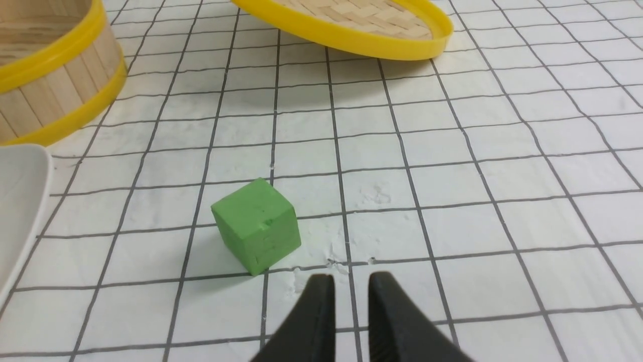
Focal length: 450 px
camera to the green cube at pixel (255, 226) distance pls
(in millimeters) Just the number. 229
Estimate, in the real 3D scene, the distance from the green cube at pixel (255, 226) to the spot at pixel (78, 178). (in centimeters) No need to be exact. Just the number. 17
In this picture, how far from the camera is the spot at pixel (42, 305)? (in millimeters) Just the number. 245
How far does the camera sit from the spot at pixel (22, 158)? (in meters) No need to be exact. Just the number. 0.30
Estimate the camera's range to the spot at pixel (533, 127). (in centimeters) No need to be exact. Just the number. 32
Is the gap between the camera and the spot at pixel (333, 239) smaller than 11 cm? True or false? false
